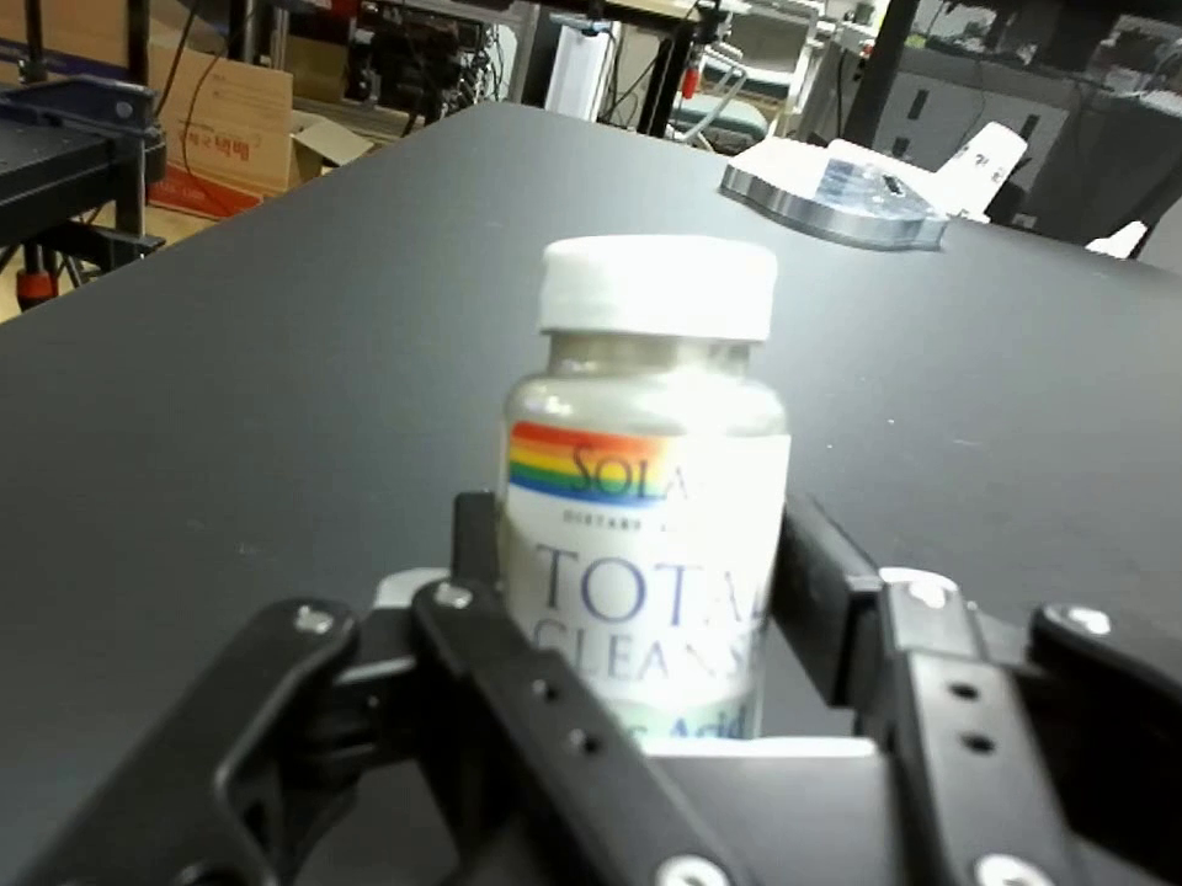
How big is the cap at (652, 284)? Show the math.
Physical size ≈ 3.7 cm
Edge pixels: (543, 280), (773, 290)
Size in pixels = √((773 − 543)² + (290 − 280)²) = 230 px
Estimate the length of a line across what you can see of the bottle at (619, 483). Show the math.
Physical size ≈ 4.6 cm
Edge pixels: (502, 477), (784, 493)
Size in pixels = √((784 − 502)² + (493 − 477)²) = 282 px
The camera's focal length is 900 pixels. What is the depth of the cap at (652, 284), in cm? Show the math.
Distance = focal length × physical size ÷ size in pixels = 900 × 3.7 ÷ 230 = 14.5 cm
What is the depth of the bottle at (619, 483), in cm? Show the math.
Distance = focal length × physical size ÷ size in pixels = 900 × 4.6 ÷ 282 = 14.7 cm
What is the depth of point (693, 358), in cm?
14.2
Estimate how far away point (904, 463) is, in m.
0.390
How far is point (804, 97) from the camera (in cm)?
400.8
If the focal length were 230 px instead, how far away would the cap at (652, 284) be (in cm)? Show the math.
Distance = focal length × physical size ÷ size in pixels = 230 × 3.7 ÷ 230 = 3.7 cm
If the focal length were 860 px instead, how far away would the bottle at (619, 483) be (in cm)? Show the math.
Distance = focal length × physical size ÷ size in pixels = 860 × 4.6 ÷ 282 = 14.0 cm
